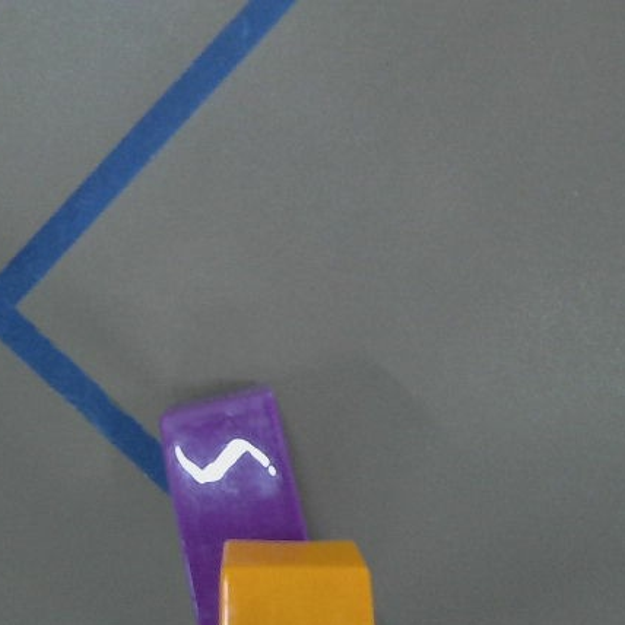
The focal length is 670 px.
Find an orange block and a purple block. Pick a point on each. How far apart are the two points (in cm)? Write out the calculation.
Orange block: at (297, 599), depth ≈ 13.8 cm
Purple block: at (231, 482), depth ≈ 17.3 cm
Gap in the image plane ≈ 2.2 cm
Depth gap = 17.3 − 13.8 = 3.5 cm
Straight-line distance = √(gap in the image plane² + depth gap²) = √(2.2² + 3.5²) = 4.1 cm
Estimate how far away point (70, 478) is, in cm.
20.0
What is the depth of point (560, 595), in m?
0.202
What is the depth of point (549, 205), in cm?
19.7
